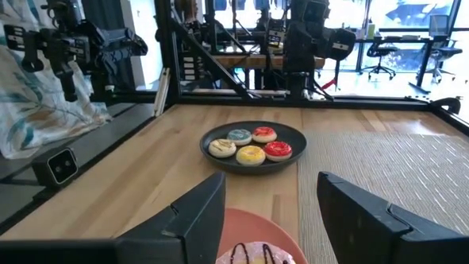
Q1. Measured only along the gripper's pointing direction, how far away from the fingertips is the yellow donut at pixel (251, 156)? No need to be exact. Tell me briefly.
A1. Around 12 inches forward.

Q2. Is the black plate at pixel (290, 135) less than 9.9 inches from the gripper's fingertips? Answer yes or no.
A2. no

Q3. Must the end effector translate rightward to align with the yellow donut at pixel (251, 156)? Answer yes or no.
A3. no

